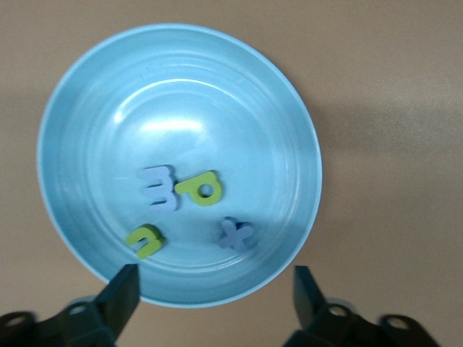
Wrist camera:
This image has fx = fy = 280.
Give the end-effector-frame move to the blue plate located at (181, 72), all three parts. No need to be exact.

Left 0.03 m, up 0.13 m, forward 0.04 m

